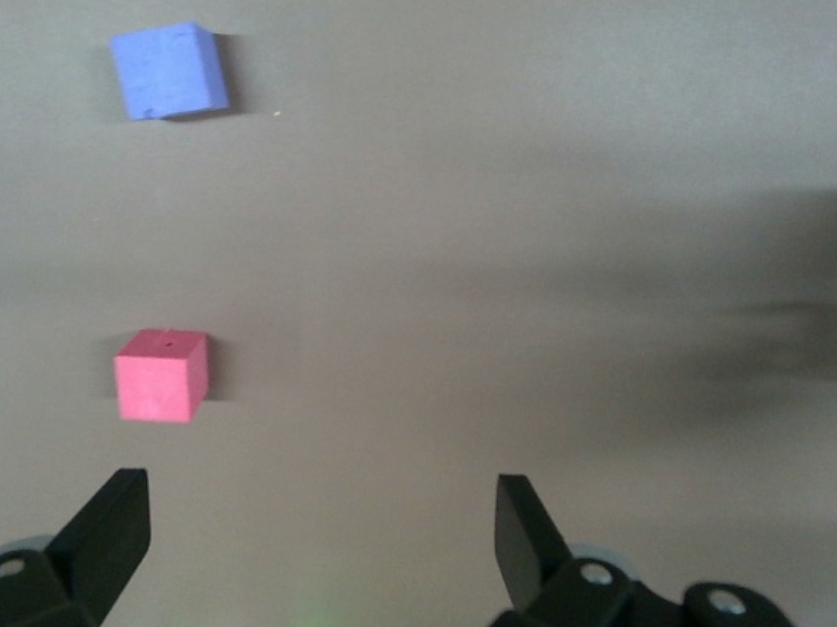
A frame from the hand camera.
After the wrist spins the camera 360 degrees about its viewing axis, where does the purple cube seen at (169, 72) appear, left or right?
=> left
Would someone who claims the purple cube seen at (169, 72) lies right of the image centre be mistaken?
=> yes
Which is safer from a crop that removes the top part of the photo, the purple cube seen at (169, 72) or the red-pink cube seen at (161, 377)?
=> the red-pink cube
